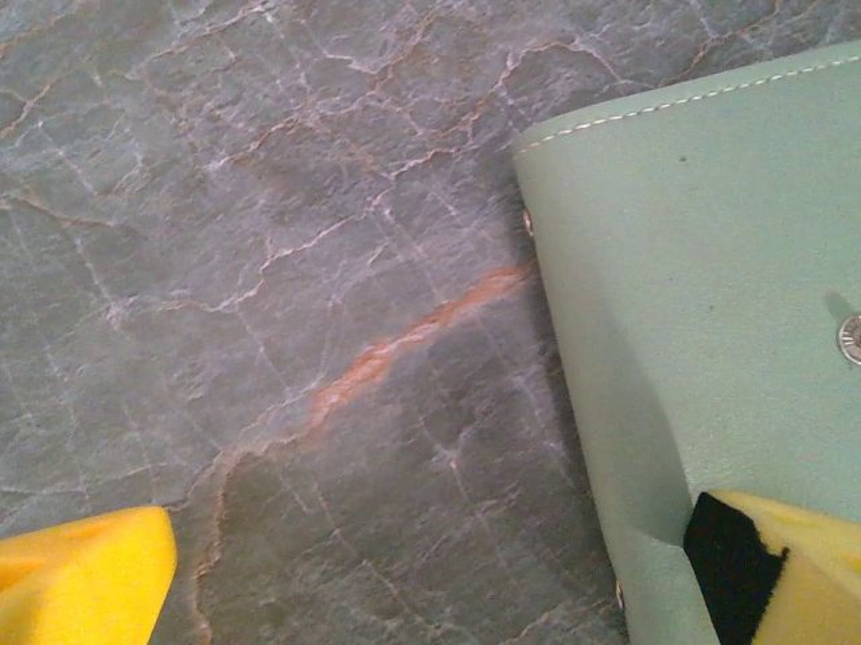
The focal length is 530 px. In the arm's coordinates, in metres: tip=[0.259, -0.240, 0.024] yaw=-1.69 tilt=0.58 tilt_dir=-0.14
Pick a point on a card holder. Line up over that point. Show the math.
Card holder: at (700, 269)
Going straight down, the gripper lands at: (430, 502)
Offset right in the picture ≈ 0.048 m
Offset up in the picture ≈ 0.043 m
Picture right, in the arm's axes = (cos(yaw), sin(yaw)) = (cos(-1.69), sin(-1.69)) = (-0.119, -0.993)
Picture up, in the arm's axes = (-sin(yaw), cos(yaw)) = (0.993, -0.119)
Move = offset right · picture right + offset up · picture up = 0.048 · (-0.119, -0.993) + 0.043 · (0.993, -0.119) = (0.037, -0.053) m
New position = tip + move = (0.259, -0.240) + (0.037, -0.053) = (0.296, -0.293) m
Length of the move = √(0.037² + (-0.053)²) = 0.065 m
Lined up before the move (within 0.02 m)? 0.065 ≥ 0.02, so no
